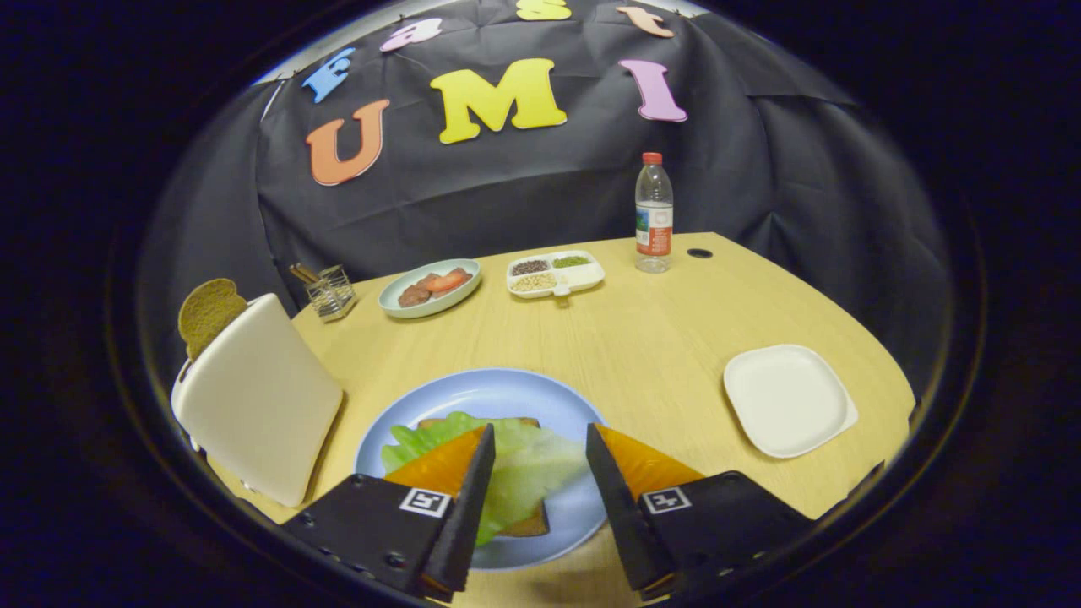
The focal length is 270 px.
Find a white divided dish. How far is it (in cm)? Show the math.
Location: (579, 277)
Opposite edges: (507, 283), (601, 266)
Span in pixels = √((601 - 507)² + (283 - 266)²) = 96 px
Real span ≈ 16.6 cm
Depth = focal length × real span / span in pixels = 270 × 16.6 / 96 = 46.7 cm
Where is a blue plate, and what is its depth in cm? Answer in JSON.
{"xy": [490, 393], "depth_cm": 22.3}
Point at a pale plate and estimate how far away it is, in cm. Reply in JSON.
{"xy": [433, 306], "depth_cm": 39.3}
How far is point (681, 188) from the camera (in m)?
0.665
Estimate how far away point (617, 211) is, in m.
0.703
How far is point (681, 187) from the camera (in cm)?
66.3
